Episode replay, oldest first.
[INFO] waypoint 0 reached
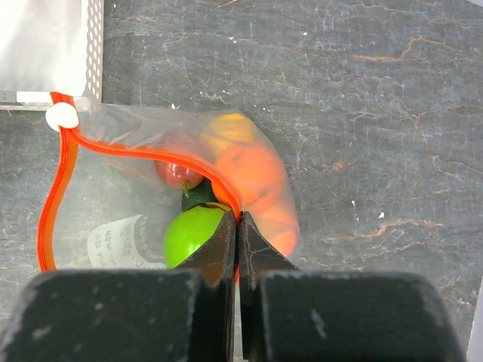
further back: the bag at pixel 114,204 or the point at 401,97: point at 401,97
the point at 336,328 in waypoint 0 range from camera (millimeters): 30
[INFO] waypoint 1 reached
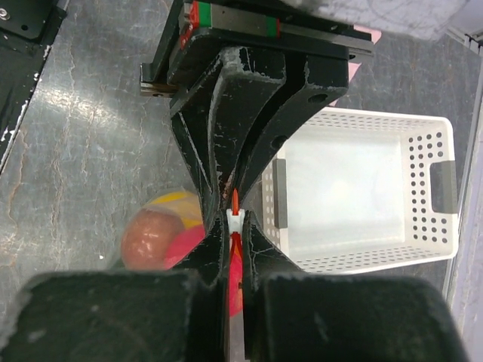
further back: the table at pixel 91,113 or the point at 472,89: point at 472,89
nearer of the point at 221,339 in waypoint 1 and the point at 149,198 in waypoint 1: point at 221,339 in waypoint 1
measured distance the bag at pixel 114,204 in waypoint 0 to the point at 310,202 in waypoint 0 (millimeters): 262
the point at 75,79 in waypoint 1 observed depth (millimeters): 343
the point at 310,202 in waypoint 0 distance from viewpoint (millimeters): 413
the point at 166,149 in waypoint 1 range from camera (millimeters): 376
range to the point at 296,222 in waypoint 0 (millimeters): 400
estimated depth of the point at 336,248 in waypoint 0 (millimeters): 413
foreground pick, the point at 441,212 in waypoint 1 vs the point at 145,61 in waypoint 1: point at 145,61 in waypoint 1
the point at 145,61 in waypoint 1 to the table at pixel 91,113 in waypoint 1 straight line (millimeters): 94
